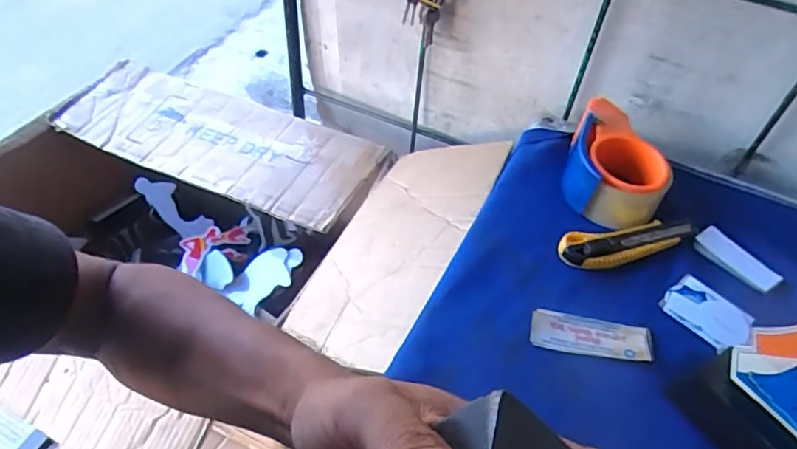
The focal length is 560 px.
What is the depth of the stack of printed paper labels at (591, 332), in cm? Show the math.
Edges: (530, 326), (652, 349)
True size across the line of sight ~ 11.1 cm
Size in pixels = sqrt((652 - 530)**2 + (349 - 326)**2) = 124 px
Depth = focal length * true size / size in pixels = 560 * 11.1 / 124 = 50.1 cm
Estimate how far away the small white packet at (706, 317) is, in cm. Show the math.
Edges: (669, 288), (748, 343)
True size across the line of sight ~ 9.0 cm
Size in pixels = sqrt((748 - 669)**2 + (343 - 288)**2) = 96 px
Depth = focal length * true size / size in pixels = 560 * 9.0 / 96 = 52.5 cm
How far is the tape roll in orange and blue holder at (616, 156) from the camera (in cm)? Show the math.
Edges: (629, 118), (574, 211)
True size across the line of sight ~ 11.7 cm
Size in pixels = sqrt((629 - 574)**2 + (211 - 118)**2) = 108 px
Depth = focal length * true size / size in pixels = 560 * 11.7 / 108 = 60.7 cm
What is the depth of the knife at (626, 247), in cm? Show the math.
Edges: (557, 252), (696, 232)
True size across the line of sight ~ 14.2 cm
Size in pixels = sqrt((696 - 557)**2 + (252 - 232)**2) = 140 px
Depth = focal length * true size / size in pixels = 560 * 14.2 / 140 = 56.8 cm
